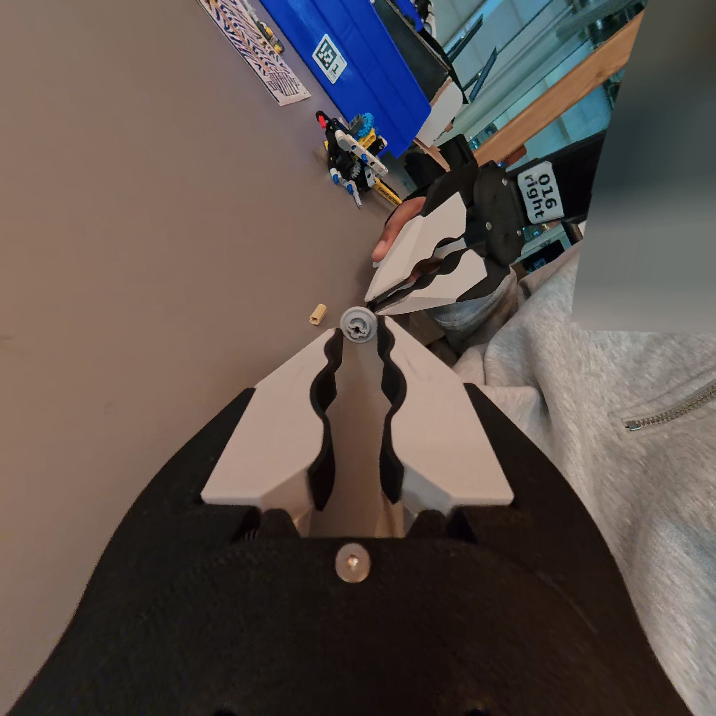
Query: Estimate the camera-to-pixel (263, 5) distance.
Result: about 388 mm
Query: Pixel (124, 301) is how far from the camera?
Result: about 121 mm
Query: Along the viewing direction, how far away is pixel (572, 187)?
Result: about 201 mm
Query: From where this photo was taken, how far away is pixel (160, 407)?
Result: about 115 mm
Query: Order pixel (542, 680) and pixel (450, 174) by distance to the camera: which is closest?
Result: pixel (542, 680)
